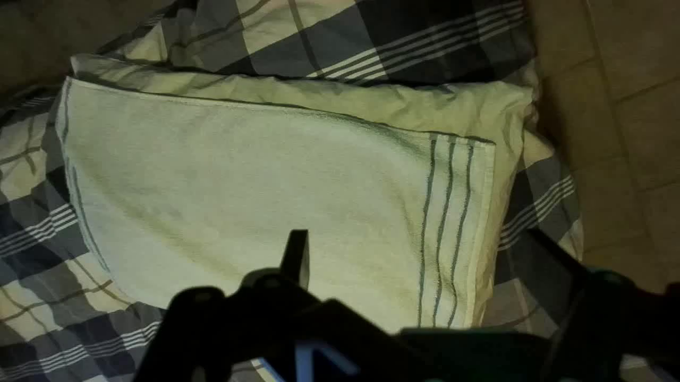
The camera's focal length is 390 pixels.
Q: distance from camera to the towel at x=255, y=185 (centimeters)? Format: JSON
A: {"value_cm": 53.7}
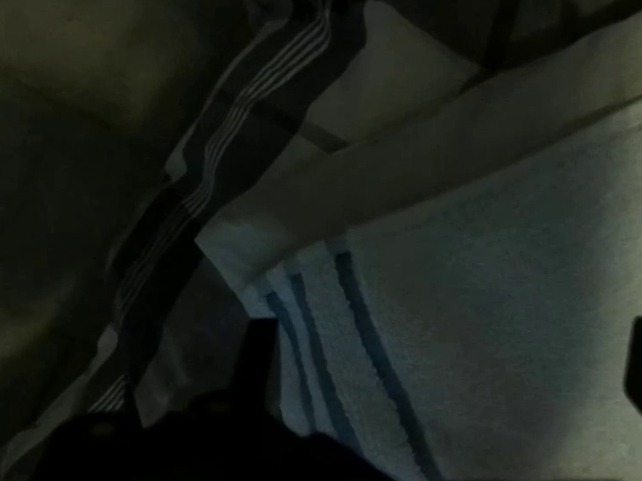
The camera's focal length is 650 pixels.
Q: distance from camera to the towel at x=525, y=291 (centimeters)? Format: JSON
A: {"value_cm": 22.8}
